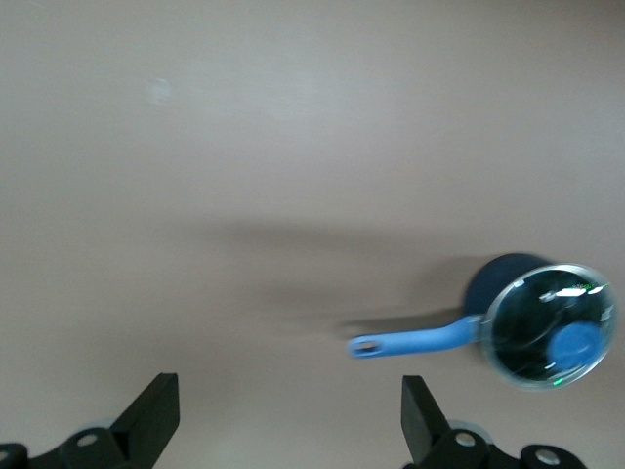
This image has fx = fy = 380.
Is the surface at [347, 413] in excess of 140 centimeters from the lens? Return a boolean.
false
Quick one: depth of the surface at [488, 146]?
roughly 50.7 centimeters
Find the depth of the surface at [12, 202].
roughly 48.7 centimeters
